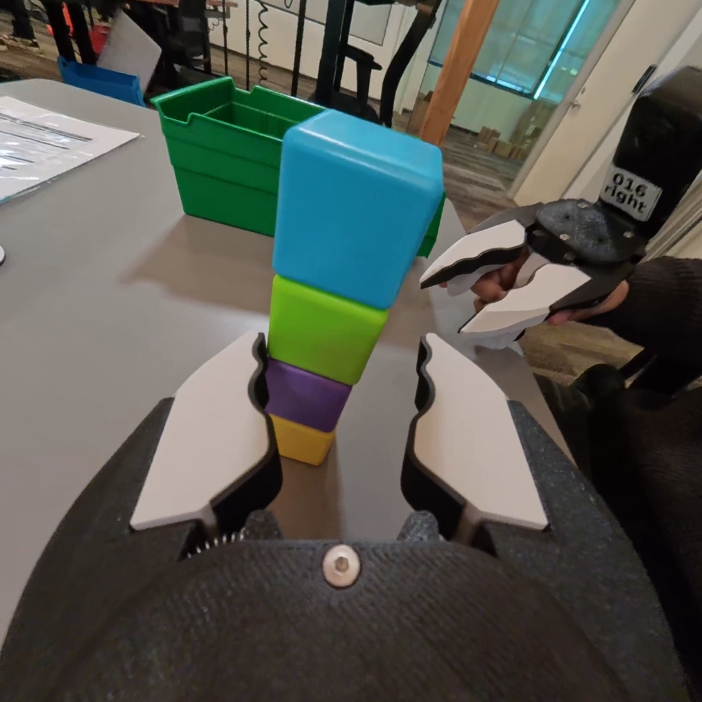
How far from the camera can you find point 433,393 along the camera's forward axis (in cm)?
9.1

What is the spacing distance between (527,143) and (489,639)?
5715mm

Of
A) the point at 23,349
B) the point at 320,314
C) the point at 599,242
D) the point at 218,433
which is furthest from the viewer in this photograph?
the point at 599,242

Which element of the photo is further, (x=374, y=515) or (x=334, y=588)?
(x=374, y=515)

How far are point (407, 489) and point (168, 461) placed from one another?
5.7 centimetres

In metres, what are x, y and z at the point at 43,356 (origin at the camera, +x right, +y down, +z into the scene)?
(-0.196, 0.004, 0.195)

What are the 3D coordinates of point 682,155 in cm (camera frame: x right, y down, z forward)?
(18.5, -10.9, 17.7)

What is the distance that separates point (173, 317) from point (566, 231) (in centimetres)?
30.5

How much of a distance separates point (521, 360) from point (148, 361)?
337mm

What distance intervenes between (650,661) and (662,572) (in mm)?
279

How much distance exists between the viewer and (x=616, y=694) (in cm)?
3.8

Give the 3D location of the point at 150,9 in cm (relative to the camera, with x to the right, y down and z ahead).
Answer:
(-148.5, -252.6, 230.8)

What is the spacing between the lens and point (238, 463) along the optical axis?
70 mm

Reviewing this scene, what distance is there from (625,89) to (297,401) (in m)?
3.605

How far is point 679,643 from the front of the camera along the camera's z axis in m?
0.204

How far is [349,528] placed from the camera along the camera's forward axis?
173mm

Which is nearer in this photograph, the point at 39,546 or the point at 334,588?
the point at 334,588

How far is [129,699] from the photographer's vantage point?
0.037 m

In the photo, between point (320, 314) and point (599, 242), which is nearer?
point (320, 314)

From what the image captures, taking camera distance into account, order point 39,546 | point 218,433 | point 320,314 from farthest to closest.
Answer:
1. point 39,546
2. point 320,314
3. point 218,433

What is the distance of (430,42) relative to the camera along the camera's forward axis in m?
4.274

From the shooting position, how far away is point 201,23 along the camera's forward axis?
2681 mm

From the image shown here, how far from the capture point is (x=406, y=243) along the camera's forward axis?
0.090m
